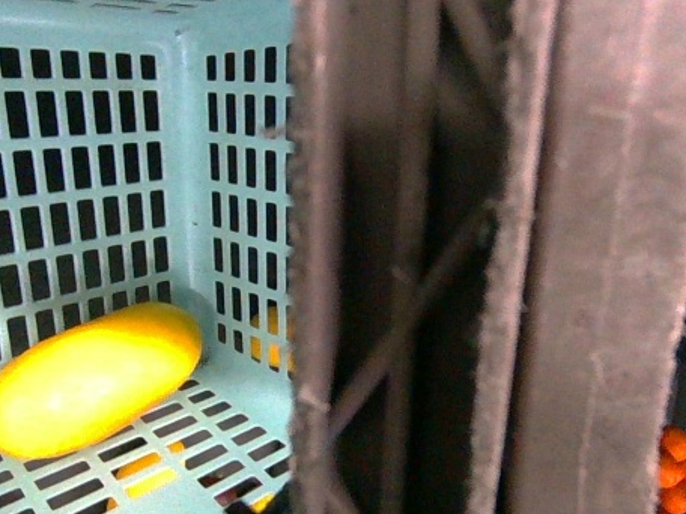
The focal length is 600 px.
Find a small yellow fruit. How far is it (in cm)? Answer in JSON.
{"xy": [94, 376], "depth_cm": 28.3}
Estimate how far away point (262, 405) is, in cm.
32.6
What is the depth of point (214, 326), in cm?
35.5
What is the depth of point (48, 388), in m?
0.27
